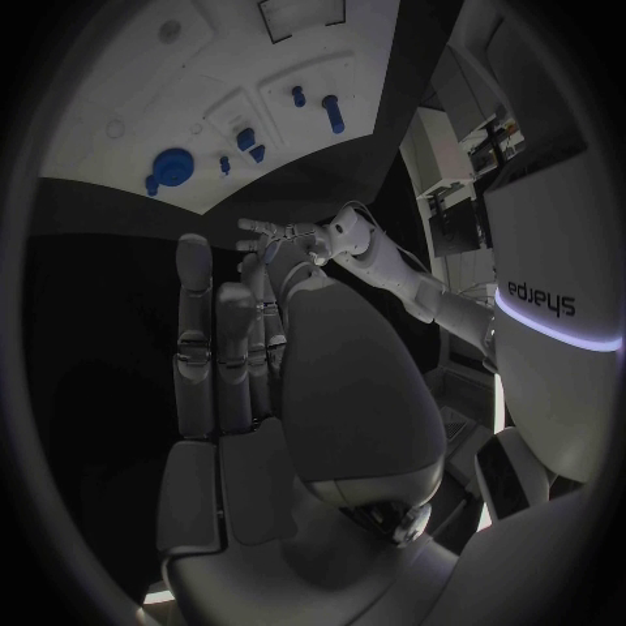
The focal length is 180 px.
Estimate depth: the surface at (419, 144).
A) 526 millimeters B) 1024 millimeters C) 1996 millimeters
Answer: B
Along the viewing direction, how far away is the surface at (451, 183)?
A) 674 millimeters B) 1045 millimeters
Answer: B
From the camera's point of view, is the surface at (338, 254) more than 700 millimeters away?
A) Yes B) No
Answer: B
How far away does the surface at (331, 134) sit from the point where this was shot?
A) 733 millimeters B) 238 millimeters C) 1286 millimeters D) 418 millimeters
Answer: B
Find out if the surface at (211, 178) is farther than 120 millimeters from the camera
A) Yes B) No
Answer: A
Which is the far one, the surface at (192, 217) or the surface at (385, 210)?
A) the surface at (385, 210) B) the surface at (192, 217)
Answer: A
